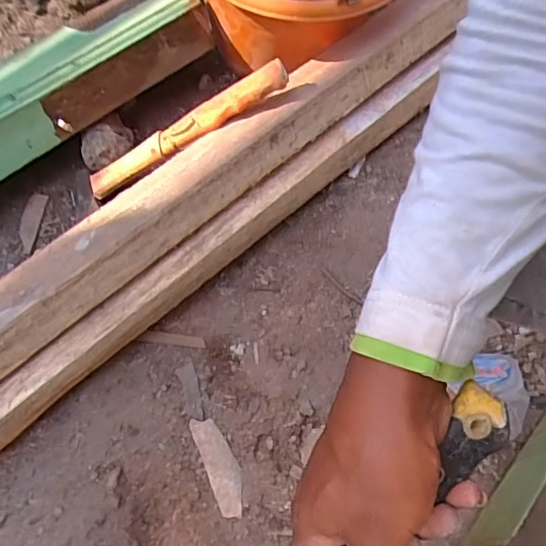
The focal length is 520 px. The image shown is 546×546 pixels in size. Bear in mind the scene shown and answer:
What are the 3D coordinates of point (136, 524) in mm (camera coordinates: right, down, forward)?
(-120, 222, 463)

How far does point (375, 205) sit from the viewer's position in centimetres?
58.3

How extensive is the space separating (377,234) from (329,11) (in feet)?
0.741

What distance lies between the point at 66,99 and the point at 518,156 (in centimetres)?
43.5

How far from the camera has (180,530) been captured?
0.468 meters

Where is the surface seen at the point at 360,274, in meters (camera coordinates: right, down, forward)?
(0.092, 0.001, 0.555)

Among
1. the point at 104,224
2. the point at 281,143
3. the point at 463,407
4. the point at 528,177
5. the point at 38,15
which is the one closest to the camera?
the point at 528,177

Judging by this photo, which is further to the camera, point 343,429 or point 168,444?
point 168,444

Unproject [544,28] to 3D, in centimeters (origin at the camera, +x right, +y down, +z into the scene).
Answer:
(11.3, -10.1, 21.8)

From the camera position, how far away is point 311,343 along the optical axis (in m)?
0.530

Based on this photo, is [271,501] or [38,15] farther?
[38,15]

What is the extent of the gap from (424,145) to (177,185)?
26.1cm

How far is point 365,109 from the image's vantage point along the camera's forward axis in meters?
0.553

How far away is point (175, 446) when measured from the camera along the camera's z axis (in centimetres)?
48.5

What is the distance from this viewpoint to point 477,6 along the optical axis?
9.37 inches

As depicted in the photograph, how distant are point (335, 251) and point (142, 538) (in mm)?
331

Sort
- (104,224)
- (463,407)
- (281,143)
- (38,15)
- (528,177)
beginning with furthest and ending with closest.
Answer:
(38,15)
(281,143)
(104,224)
(463,407)
(528,177)

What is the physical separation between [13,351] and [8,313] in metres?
0.031

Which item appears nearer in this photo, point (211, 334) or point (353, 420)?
point (353, 420)

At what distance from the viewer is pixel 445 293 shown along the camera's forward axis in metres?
0.235

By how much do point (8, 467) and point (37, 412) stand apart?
2.39 inches

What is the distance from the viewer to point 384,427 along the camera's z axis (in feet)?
0.780

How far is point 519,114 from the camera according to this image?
8.87 inches
